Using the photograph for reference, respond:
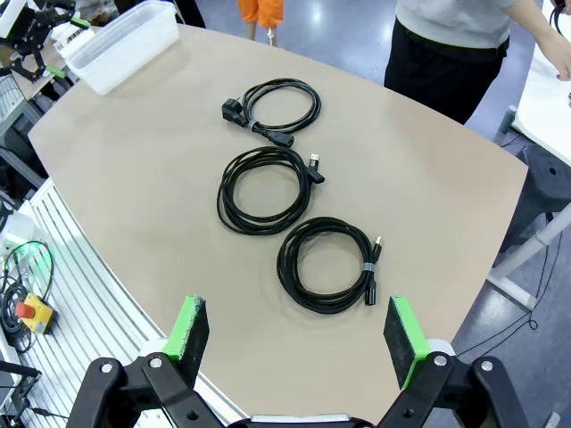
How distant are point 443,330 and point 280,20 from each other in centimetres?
203.3

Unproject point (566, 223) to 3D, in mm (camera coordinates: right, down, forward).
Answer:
(812, 1, 682)

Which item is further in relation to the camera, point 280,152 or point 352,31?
point 352,31

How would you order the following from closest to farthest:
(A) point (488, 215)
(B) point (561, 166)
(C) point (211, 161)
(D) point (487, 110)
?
(A) point (488, 215) → (C) point (211, 161) → (B) point (561, 166) → (D) point (487, 110)

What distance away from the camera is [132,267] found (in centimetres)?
49.8

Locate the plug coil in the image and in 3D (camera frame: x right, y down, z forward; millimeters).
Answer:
(315, 105), at (53, -220, 577)

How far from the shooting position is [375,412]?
354mm

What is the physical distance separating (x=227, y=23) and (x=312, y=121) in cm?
251.4

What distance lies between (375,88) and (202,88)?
37.9 cm

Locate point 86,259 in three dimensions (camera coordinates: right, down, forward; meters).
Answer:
(-0.507, 0.091, 0.702)

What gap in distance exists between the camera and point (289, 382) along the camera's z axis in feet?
1.272

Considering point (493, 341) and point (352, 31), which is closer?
point (493, 341)

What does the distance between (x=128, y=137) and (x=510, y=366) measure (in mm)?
1548

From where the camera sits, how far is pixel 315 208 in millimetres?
496

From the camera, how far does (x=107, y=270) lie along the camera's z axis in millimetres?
677

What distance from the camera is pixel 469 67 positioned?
64.1 centimetres

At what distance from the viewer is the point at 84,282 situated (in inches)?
26.52

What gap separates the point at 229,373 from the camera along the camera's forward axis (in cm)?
40.4
